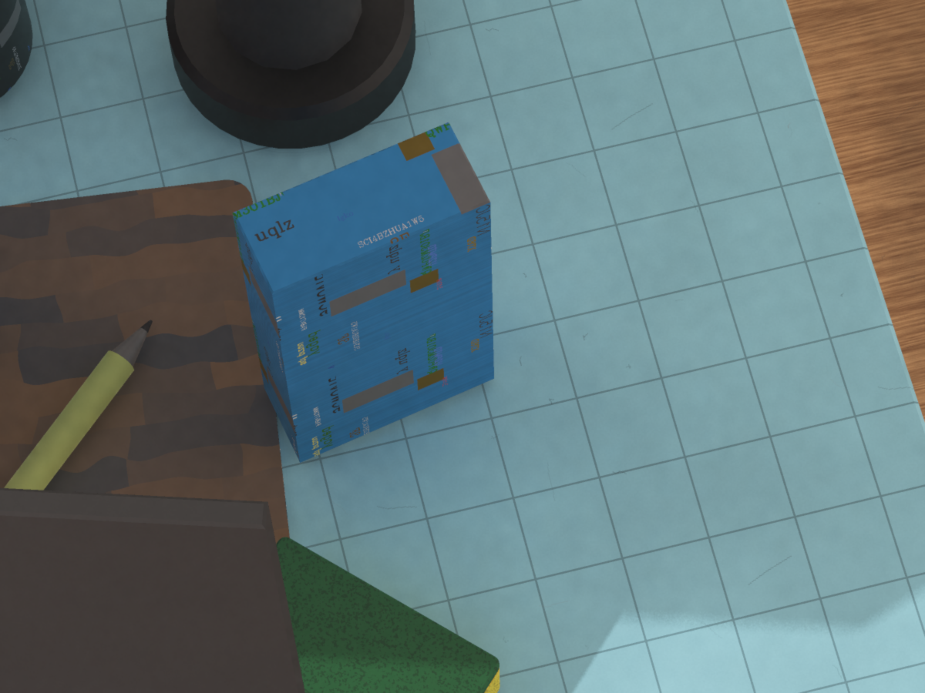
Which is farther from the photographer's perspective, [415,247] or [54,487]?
[54,487]

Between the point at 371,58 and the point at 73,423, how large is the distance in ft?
0.67

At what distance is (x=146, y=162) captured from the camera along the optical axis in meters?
1.48

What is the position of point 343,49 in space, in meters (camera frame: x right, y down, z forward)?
(-0.051, -0.128, 1.463)

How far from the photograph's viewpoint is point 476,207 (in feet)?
4.19

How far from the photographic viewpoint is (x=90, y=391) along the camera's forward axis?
1.42 metres

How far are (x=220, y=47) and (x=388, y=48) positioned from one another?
7.3cm

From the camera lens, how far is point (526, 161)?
1479 millimetres

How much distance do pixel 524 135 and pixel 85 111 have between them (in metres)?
0.19

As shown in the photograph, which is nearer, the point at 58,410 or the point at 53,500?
the point at 53,500

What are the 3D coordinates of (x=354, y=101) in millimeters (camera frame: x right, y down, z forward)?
(-47, -106, 1457)

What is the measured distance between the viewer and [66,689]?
42.01 inches

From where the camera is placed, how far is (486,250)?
1316 mm

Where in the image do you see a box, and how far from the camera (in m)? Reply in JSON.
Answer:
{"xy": [371, 290], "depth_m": 1.301}

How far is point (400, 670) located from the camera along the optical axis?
1351mm

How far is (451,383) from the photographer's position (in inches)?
55.85

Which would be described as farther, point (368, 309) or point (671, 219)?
point (671, 219)

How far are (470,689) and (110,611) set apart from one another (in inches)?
14.73
